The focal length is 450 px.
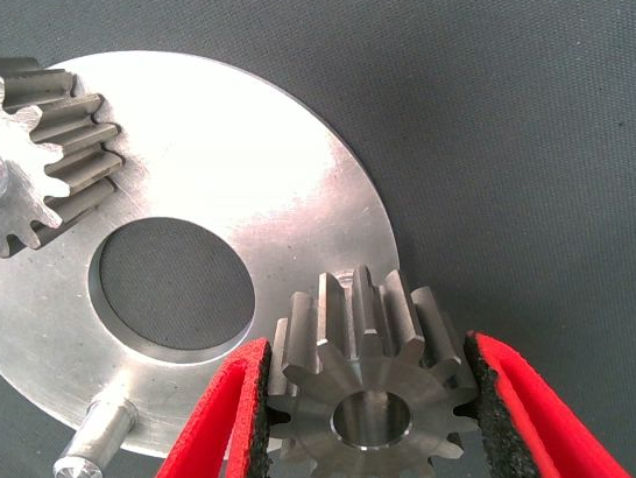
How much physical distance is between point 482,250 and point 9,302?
0.140 metres

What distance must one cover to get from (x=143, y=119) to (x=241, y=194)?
0.030 meters

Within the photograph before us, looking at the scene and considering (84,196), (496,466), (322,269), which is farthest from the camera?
(322,269)

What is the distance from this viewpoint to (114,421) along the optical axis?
5.57 inches

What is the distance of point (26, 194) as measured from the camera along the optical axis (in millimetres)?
91

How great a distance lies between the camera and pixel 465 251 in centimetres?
13.2

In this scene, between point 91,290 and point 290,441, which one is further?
point 91,290

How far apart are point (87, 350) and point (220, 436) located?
82 millimetres

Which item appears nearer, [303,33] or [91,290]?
[303,33]

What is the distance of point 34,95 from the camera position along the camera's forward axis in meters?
0.094

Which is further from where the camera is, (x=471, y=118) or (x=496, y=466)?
(x=471, y=118)

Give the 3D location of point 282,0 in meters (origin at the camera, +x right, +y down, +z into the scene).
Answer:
(-0.009, -0.058, 0.109)

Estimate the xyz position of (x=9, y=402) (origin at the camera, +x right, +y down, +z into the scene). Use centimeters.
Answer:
(-10.9, 5.8, 15.9)

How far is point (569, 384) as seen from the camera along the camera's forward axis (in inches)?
5.85

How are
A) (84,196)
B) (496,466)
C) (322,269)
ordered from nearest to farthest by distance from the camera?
(496,466)
(84,196)
(322,269)

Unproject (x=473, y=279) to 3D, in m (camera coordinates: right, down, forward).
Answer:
(0.047, 0.012, 0.135)

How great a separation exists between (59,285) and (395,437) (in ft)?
0.337

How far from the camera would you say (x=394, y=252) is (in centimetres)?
12.6

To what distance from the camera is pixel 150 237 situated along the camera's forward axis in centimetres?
13.1

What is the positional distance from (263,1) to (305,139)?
34mm

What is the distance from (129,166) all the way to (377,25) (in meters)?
0.072

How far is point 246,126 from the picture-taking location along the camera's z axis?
0.373 ft

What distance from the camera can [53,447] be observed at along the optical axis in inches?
6.56
